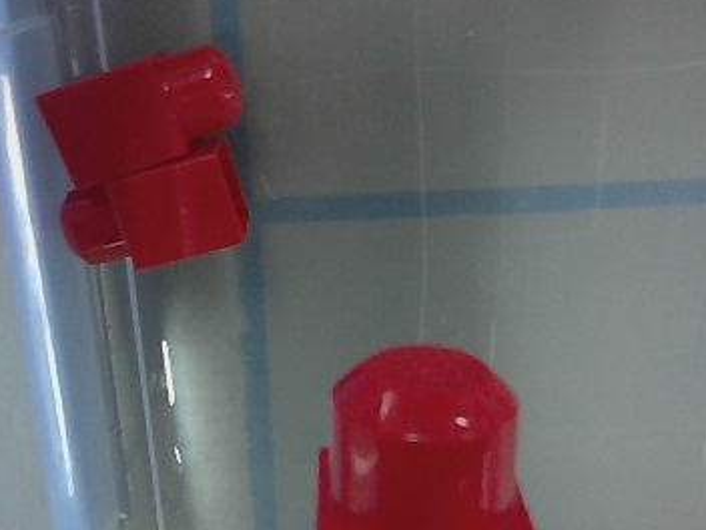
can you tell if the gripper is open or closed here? No, there's no clear pair of gripper jaws in view to tell from.
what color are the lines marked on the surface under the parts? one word Blue
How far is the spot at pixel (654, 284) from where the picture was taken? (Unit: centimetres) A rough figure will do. 37 cm
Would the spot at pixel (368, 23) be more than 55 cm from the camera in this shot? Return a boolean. False
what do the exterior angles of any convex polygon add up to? 360 degrees
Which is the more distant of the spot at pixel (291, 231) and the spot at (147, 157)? The spot at pixel (291, 231)
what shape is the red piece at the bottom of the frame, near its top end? rounded cylinder with a domed top
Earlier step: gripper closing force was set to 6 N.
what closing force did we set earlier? The closing force was set to 6 N.
